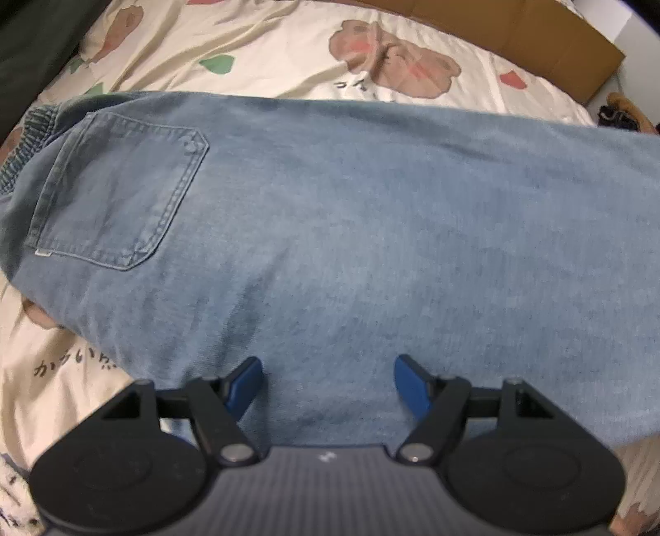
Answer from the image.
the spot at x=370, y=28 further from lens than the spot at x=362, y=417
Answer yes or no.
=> Yes.
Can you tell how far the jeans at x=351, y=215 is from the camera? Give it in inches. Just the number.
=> 6.1
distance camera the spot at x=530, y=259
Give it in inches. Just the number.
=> 6.0
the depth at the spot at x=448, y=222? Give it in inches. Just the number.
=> 6.2
